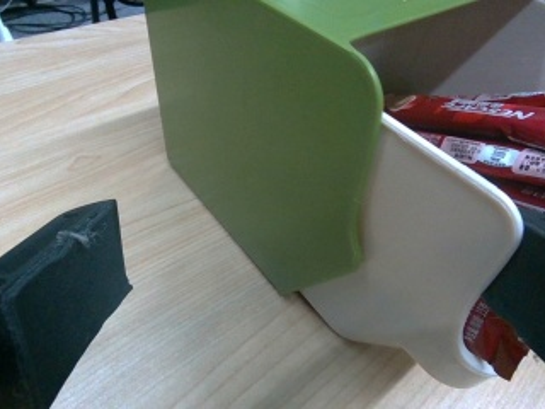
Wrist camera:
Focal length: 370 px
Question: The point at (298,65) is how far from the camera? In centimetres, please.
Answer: 10.4 cm

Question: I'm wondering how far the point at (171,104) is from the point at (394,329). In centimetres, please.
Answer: 15.0 cm

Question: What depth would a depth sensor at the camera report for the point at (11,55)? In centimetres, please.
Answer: 30.9 cm

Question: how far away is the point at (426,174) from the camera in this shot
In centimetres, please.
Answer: 7.9 cm

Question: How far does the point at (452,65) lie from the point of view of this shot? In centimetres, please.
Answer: 19.4 cm

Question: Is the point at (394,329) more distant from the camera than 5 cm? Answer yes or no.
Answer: yes

